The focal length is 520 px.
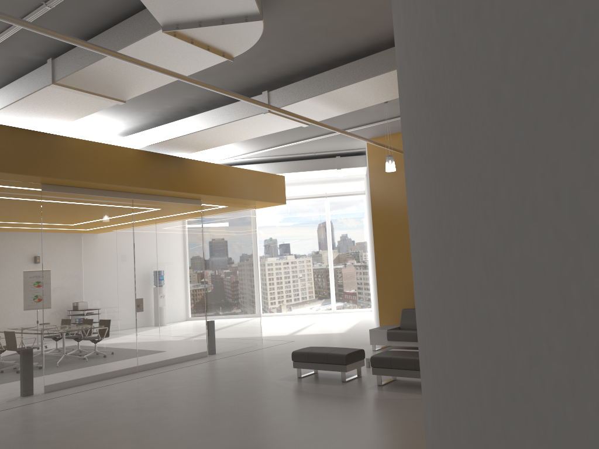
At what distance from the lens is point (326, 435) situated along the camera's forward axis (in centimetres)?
517

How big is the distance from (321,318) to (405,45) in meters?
15.2

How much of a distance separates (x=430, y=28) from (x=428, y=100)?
31 cm

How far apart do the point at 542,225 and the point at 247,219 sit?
37.2ft

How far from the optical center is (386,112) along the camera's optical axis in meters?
9.07

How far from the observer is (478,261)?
1493 mm

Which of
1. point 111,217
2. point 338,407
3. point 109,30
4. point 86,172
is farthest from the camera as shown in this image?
point 111,217

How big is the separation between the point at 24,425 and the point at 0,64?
4508mm

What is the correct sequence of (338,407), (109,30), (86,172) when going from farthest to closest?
(86,172) > (338,407) > (109,30)

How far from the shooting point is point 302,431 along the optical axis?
5366 millimetres

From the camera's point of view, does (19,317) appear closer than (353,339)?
Yes

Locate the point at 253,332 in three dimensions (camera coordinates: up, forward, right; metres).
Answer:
(-2.50, 11.94, -1.06)

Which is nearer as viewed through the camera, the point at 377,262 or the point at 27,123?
the point at 27,123

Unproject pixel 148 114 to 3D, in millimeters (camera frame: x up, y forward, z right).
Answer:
(1906, 8968, -2604)

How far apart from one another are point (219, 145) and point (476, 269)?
839 cm

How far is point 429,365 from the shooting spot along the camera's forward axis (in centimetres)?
282

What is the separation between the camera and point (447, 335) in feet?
7.00

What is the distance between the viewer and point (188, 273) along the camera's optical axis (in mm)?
10565

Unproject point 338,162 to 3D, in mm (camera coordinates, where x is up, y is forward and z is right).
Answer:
(1541, 12832, 977)

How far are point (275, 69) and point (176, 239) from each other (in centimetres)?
452

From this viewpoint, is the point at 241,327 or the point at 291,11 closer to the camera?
the point at 291,11

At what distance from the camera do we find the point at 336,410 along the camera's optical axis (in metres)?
6.07

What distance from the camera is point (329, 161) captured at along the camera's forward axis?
42.3ft
